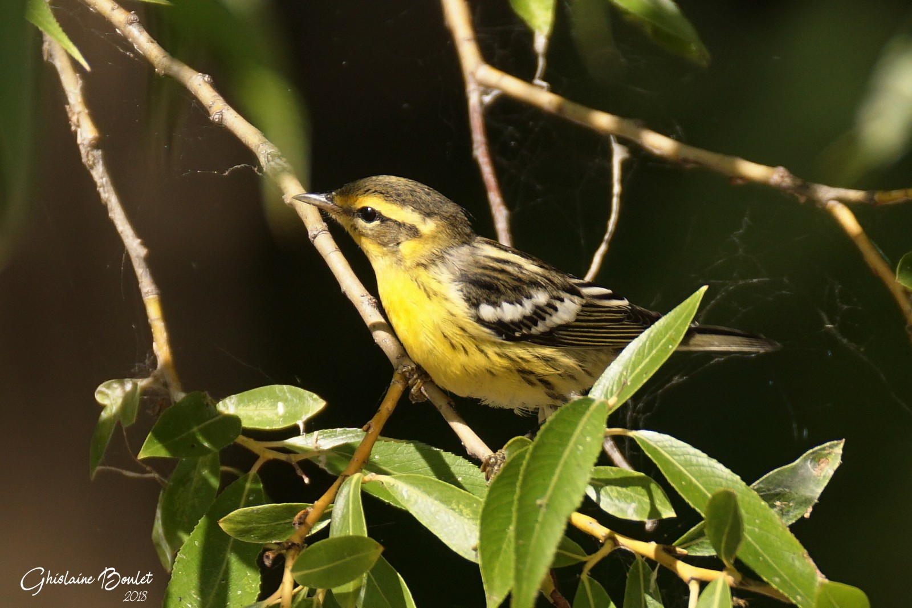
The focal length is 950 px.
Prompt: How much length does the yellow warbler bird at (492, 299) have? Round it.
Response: About 13 centimetres.

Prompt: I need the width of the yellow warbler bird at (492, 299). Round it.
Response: About 4 centimetres.

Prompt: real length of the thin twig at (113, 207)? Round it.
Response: About 9 centimetres.

